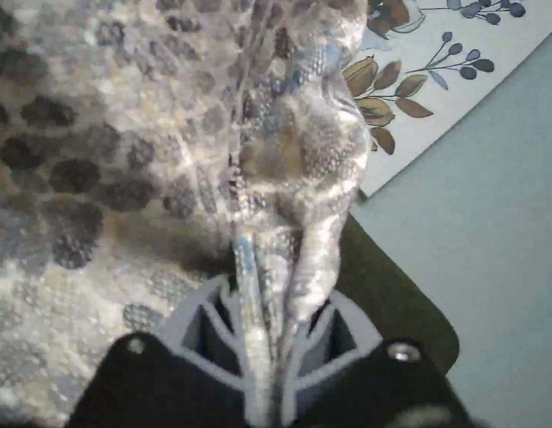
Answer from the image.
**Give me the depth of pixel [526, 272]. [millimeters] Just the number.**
876

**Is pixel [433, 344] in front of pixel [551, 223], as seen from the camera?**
Yep

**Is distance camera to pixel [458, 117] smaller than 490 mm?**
Nope

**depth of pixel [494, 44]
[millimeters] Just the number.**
902

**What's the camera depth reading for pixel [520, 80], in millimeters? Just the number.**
904

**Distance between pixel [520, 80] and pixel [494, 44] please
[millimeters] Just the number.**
120

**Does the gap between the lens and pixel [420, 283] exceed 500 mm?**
Yep

